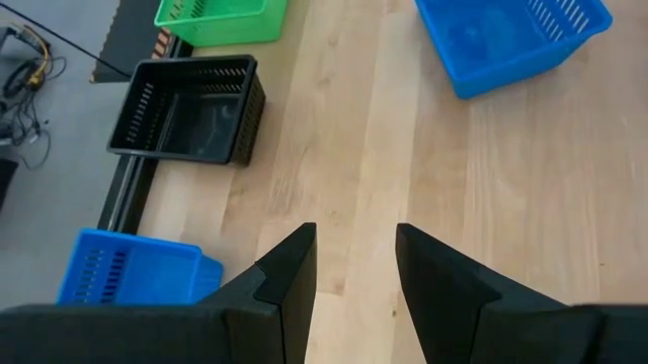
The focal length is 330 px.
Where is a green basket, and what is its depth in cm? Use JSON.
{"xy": [208, 21], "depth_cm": 36.6}
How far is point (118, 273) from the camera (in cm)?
35.3
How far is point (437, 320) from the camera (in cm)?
7.5
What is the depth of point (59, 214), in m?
1.613
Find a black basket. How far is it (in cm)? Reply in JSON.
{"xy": [192, 109], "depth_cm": 39.4}
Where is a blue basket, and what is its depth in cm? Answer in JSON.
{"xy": [129, 269], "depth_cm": 35.7}
